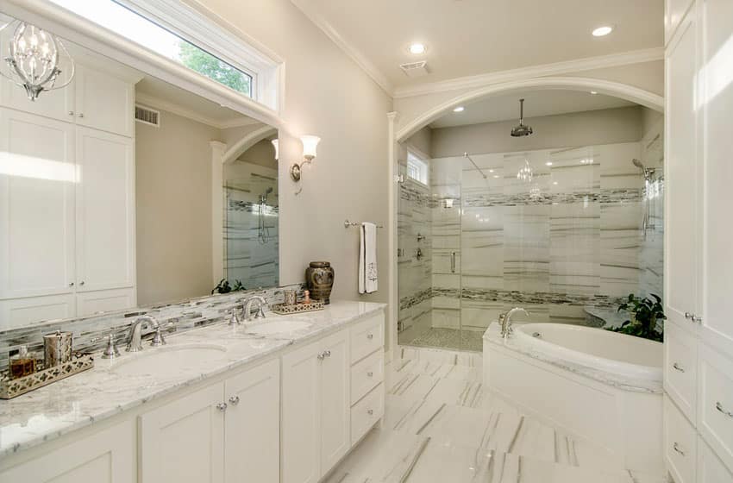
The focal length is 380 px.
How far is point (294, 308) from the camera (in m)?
2.264
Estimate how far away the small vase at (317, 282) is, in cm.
254.7
